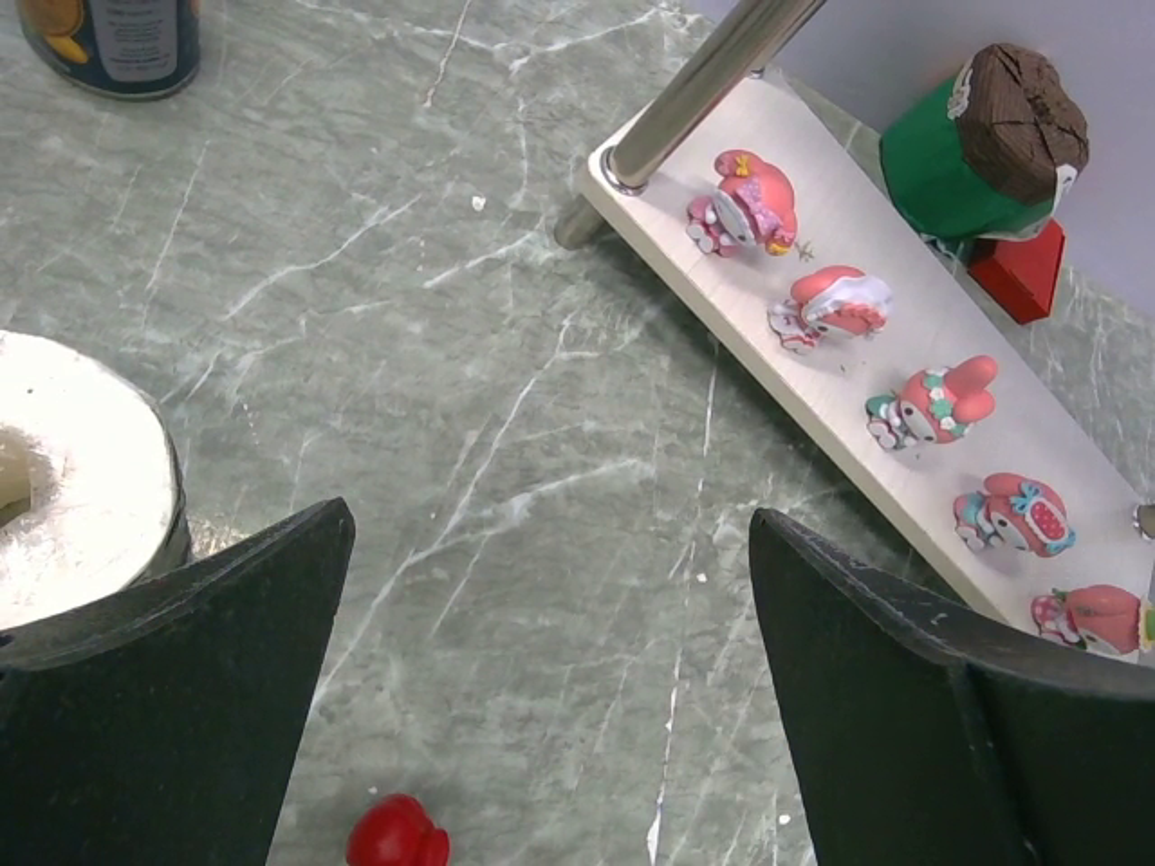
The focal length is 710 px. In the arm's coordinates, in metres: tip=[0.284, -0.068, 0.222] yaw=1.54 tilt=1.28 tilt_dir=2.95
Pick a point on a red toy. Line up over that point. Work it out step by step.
Red toy: at (394, 834)
Going straight down, the gripper lands at: (345, 614)
Gap right in the image ≈ 0.020 m
Gap up in the image ≈ -0.084 m
Image right, in the arm's axes = (cos(yaw), sin(yaw)) = (cos(1.54), sin(1.54)) = (0.031, 1.000)
Image up, in the arm's axes = (-sin(yaw), cos(yaw)) = (-1.000, 0.031)
Move = gap right × image right + gap up × image up = 0.020 × (0.031, 1.000) + (-0.084) × (-1.000, 0.031) = (0.085, 0.017) m
Goal = tip + move = (0.284, -0.068) + (0.085, 0.017) = (0.369, -0.051) m
Distance to move = √(0.085² + 0.017²) = 0.087 m
Lined up before moving (within 0.02 m)? 0.087 ≥ 0.02, so no
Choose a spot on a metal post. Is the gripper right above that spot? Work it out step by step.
Metal post: at (755, 31)
Going straight down, the gripper lands at: (345, 614)
Gap right in the image ≈ 0.099 m
Gap up in the image ≈ 0.224 m
Image right, in the arm's axes = (cos(yaw), sin(yaw)) = (cos(1.54), sin(1.54)) = (0.031, 1.000)
Image up, in the arm's axes = (-sin(yaw), cos(yaw)) = (-1.000, 0.031)
Move = gap right × image right + gap up × image up = 0.099 × (0.031, 1.000) + 0.224 × (-1.000, 0.031) = (-0.221, 0.106) m
Goal = tip + move = (0.284, -0.068) + (-0.221, 0.106) = (0.063, 0.038) m
Distance to move = √((-0.221)² + 0.106²) = 0.245 m
Lined up (within 0.02 m)? 0.245 ≥ 0.02, so no
